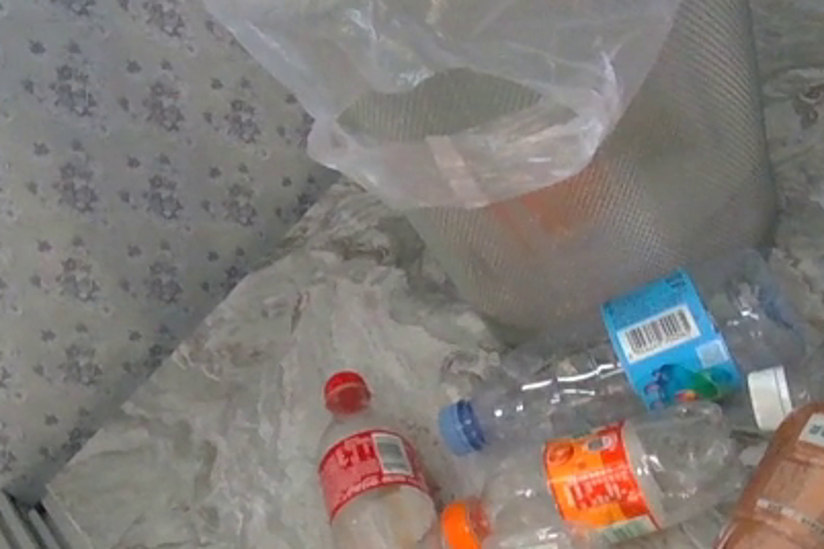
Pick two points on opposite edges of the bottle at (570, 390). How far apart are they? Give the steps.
True size ≈ 19.5 cm
Edges: (448, 444), (782, 298)
Size in pixels = sqrt((782 - 448)^2 + (444 - 298)^2) = 365 px
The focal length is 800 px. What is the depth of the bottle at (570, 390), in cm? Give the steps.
Distance from the camera = focal length * true size / size in pixels = 800 * 19.5 / 365 = 42.7 cm
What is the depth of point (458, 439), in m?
0.473
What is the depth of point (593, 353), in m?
0.434
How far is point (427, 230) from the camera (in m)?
0.479
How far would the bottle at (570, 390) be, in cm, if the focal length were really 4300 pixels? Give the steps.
Distance from the camera = focal length * true size / size in pixels = 4300 * 19.5 / 365 = 229.7 cm
